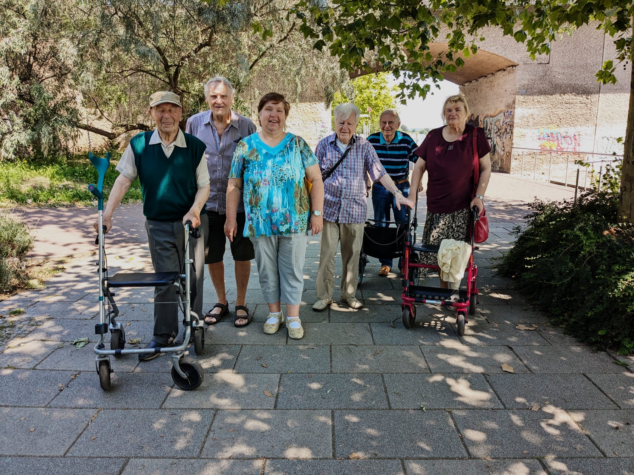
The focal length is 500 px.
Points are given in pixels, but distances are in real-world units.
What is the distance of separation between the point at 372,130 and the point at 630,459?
5009cm

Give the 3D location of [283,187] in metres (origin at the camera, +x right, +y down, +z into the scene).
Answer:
(-0.27, -0.41, 4.09)

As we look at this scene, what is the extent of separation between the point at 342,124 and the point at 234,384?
2594mm

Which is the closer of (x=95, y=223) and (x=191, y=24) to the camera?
(x=95, y=223)

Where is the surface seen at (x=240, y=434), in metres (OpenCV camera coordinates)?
(-0.46, 1.18, 2.97)

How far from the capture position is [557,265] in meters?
4.75

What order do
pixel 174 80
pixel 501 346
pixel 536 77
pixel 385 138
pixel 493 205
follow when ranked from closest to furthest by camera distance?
1. pixel 501 346
2. pixel 385 138
3. pixel 493 205
4. pixel 174 80
5. pixel 536 77

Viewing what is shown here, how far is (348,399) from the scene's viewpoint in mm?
3373

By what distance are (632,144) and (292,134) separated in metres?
3.36

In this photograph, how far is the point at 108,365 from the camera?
132 inches

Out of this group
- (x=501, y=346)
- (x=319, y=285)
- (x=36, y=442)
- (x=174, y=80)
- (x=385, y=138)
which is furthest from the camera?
(x=174, y=80)

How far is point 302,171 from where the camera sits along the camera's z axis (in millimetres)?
4160

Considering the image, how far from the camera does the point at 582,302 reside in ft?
14.7

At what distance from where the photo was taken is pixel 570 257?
15.6 ft

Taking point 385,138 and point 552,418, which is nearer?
point 552,418

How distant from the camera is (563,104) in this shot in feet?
67.4

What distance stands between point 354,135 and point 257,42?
37.5ft

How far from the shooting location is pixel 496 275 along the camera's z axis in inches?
247

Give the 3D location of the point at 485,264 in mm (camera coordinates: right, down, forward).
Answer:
(2287, 369, 6762)

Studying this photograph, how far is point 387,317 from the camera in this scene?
16.1 feet

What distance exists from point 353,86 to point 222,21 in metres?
5.45

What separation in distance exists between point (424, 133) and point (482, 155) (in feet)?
162

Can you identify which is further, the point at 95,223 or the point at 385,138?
the point at 385,138
